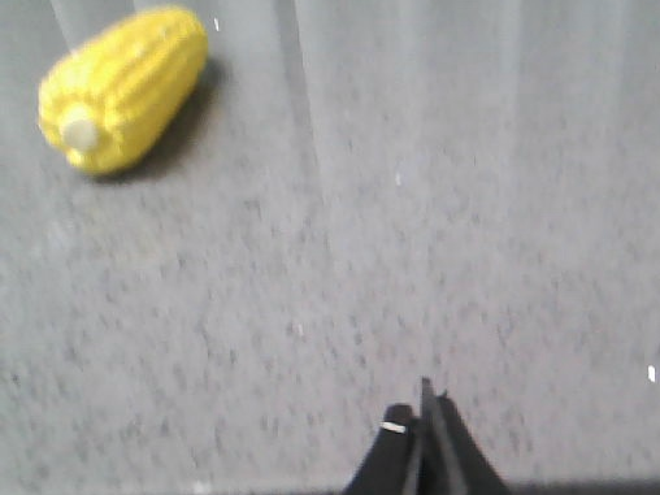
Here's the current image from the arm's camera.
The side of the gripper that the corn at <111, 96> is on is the left.
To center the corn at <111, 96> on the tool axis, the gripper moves 5.3 inches to the left and 1.8 inches up.
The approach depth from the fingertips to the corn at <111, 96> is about 7.6 inches.
